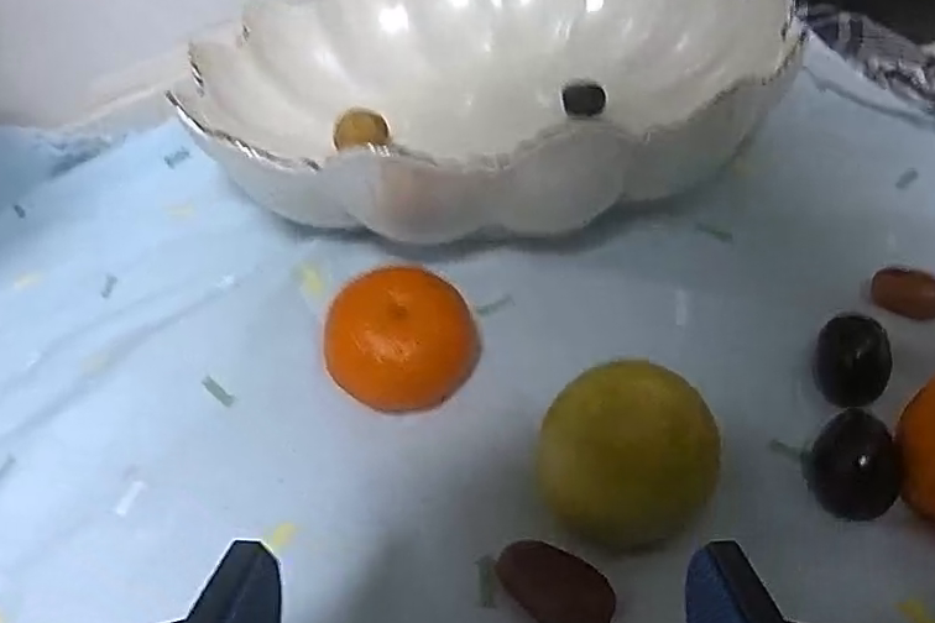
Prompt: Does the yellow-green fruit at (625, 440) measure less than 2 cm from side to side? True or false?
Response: false

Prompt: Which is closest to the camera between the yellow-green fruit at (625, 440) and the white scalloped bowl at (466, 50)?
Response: the yellow-green fruit

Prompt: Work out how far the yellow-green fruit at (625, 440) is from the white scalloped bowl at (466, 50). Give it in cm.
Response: 31.7 cm

